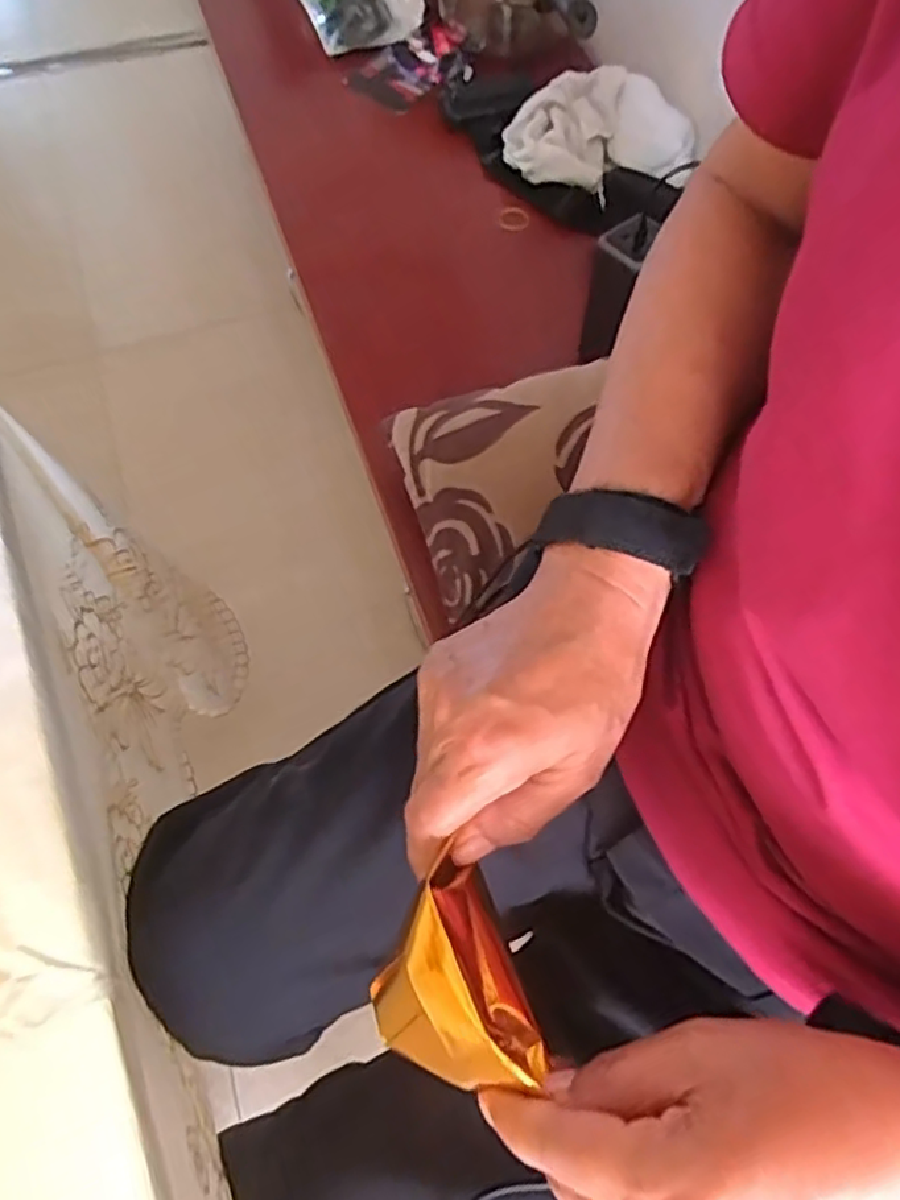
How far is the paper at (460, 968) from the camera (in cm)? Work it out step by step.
Opposite edges: (444, 846), (539, 1093)
Real size: about 9.3 cm
Apparent size = sqrt((539 - 444)^2 + (1093 - 846)^2) = 265 px
Focal length: about 790 px
Depth = focal length * real size / apparent size = 790 * 9.3 / 265 = 27.7 cm
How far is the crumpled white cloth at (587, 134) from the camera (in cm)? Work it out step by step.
Opposite edges: (502, 136), (696, 137)
Real size: about 19.7 cm
Apparent size = sqrt((696 - 502)^2 + (137 - 136)^2) = 194 px
Depth = focal length * real size / apparent size = 790 * 19.7 / 194 = 80.2 cm
